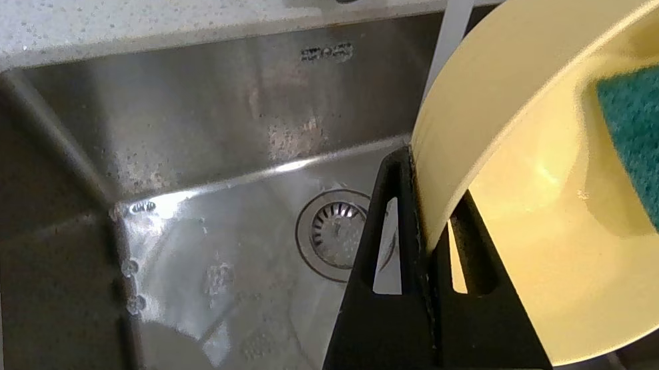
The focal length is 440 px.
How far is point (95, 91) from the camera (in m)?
0.354
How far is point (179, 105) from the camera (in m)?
0.398
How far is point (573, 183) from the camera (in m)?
0.171
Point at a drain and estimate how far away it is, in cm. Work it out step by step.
Pixel: (333, 216)
Opposite edges: (316, 271), (340, 189)
Size in the image = sqrt((340 - 316)**2 + (271 - 189)**2) = 85 px
True size ~ 10.6 cm
Depth = focal length * true size / size in the image = 440 * 10.6 / 85 = 54.9 cm
